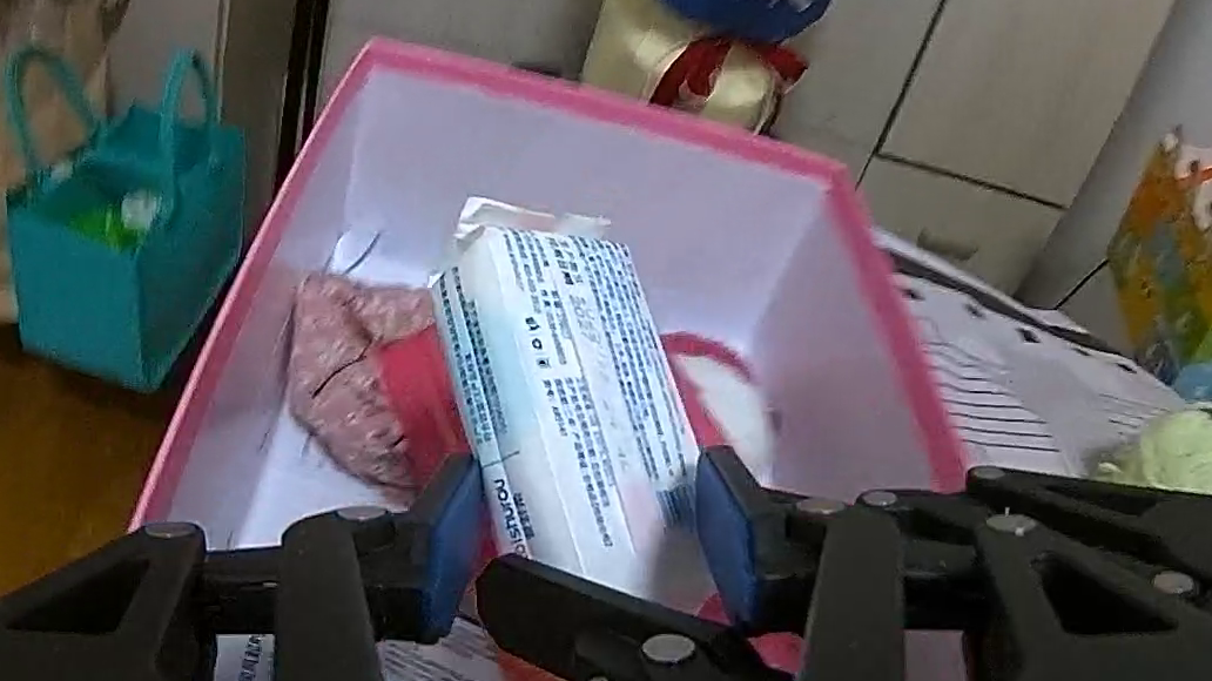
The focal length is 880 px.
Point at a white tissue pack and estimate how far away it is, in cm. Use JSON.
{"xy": [567, 389], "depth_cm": 15.8}
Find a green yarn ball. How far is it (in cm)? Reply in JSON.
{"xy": [1184, 447], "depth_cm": 36.2}
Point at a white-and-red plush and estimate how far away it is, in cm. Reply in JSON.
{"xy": [720, 384], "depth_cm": 28.6}
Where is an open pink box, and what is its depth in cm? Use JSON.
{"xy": [597, 101], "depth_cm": 34.7}
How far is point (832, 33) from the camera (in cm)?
100.9
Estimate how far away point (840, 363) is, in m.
0.321
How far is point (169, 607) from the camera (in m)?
0.080
